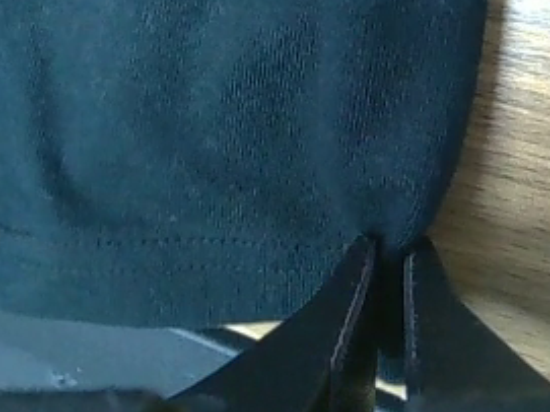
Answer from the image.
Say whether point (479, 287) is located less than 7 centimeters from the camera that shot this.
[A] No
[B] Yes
[A]
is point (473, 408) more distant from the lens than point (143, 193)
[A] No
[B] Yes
[A]
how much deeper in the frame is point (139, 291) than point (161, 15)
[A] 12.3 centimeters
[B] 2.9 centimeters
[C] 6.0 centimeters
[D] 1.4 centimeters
[B]
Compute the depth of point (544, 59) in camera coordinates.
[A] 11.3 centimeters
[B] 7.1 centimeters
[A]
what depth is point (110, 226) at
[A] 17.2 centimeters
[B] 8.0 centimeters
[A]
